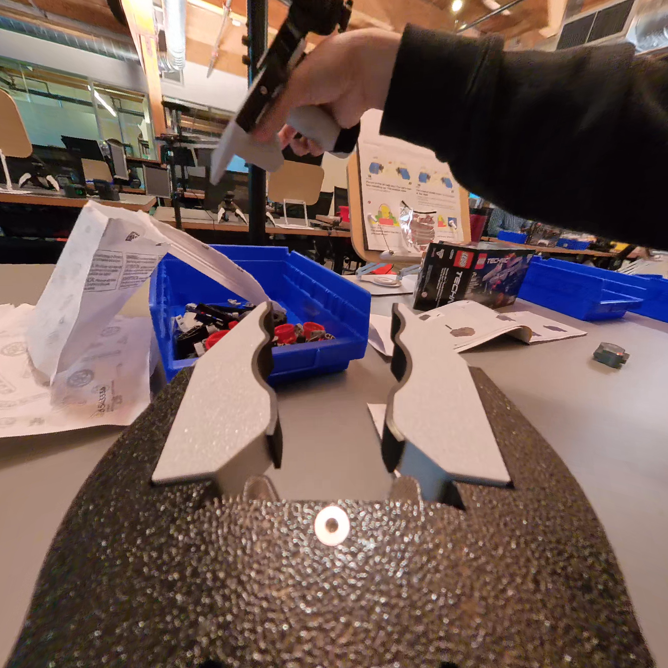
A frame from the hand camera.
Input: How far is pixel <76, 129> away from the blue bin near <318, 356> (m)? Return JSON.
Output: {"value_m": 7.209}
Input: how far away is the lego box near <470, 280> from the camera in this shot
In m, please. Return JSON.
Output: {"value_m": 0.552}
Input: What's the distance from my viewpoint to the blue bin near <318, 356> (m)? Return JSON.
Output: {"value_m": 0.296}
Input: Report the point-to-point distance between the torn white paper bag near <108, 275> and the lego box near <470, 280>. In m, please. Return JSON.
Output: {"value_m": 0.558}
